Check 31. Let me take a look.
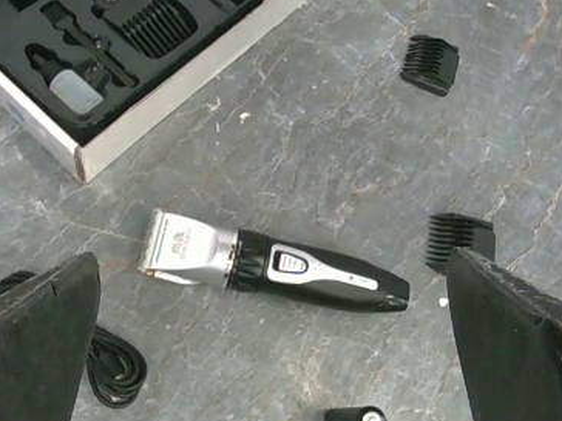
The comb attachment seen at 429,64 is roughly 4.4 centimeters across.
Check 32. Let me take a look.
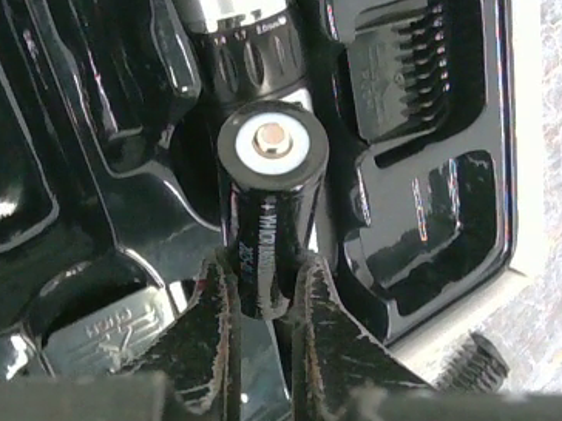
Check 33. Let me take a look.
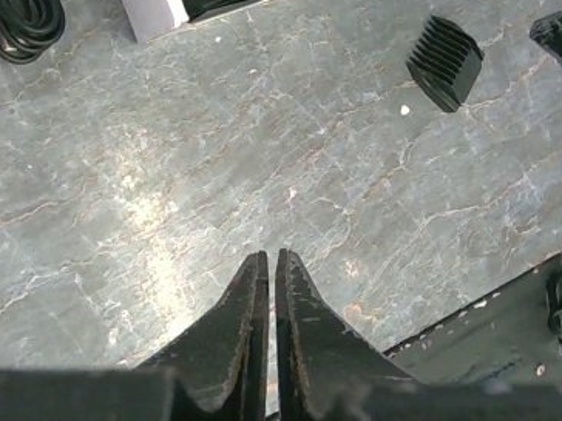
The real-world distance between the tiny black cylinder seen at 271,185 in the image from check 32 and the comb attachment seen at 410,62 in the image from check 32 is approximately 11.2 centimeters.
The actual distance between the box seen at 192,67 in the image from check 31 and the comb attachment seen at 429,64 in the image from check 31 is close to 20.6 centimeters.
